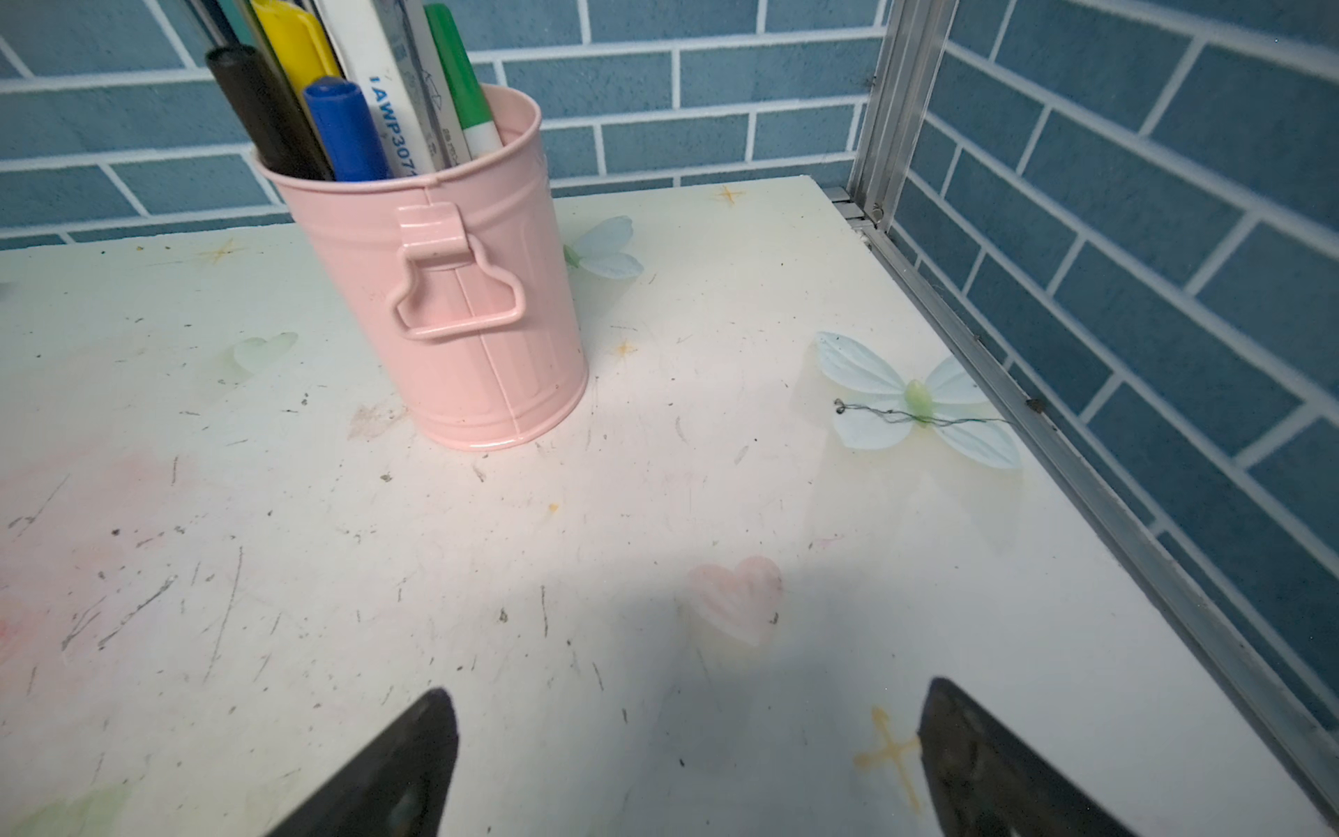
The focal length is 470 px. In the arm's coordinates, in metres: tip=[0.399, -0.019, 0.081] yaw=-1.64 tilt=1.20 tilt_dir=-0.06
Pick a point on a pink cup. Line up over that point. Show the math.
Pink cup: pixel (439, 251)
Spot straight below the gripper: (681, 777)
Offset right in the picture ≈ -0.075 m
Offset up in the picture ≈ 0.119 m
Picture right, in the arm's axes = (cos(yaw), sin(yaw)) = (cos(-1.64), sin(-1.64)) = (-0.069, -0.998)
Picture up, in the arm's axes = (-sin(yaw), cos(yaw)) = (0.998, -0.069)
Move = offset right * picture right + offset up * picture up = -0.075 * (-0.069, -0.998) + 0.119 * (0.998, -0.069) = (0.124, 0.067) m
Target = tip + move = (0.399, -0.019) + (0.124, 0.067) = (0.523, 0.048) m
Distance to move = sqrt(0.124^2 + 0.067^2) = 0.141 m
Already lined up (within 0.02 m)? 0.141 >= 0.02, so no
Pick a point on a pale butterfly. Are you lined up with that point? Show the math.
Pale butterfly: pixel (946, 399)
Spot straight below the gripper: (681, 777)
Offset right in the picture ≈ 0.143 m
Offset up in the picture ≈ 0.156 m
Picture right, in the arm's axes = (cos(yaw), sin(yaw)) = (cos(-1.64), sin(-1.64)) = (-0.069, -0.998)
Picture up, in the arm's axes = (-sin(yaw), cos(yaw)) = (0.998, -0.069)
Move = offset right * picture right + offset up * picture up = 0.143 * (-0.069, -0.998) + 0.156 * (0.998, -0.069) = (0.146, -0.153) m
Target = tip + move = (0.399, -0.019) + (0.146, -0.153) = (0.545, -0.172) m
Distance to move = sqrt(0.146^2 + (-0.153)^2) = 0.211 m
Lined up (within 0.02 m)? 0.211 >= 0.02, so no
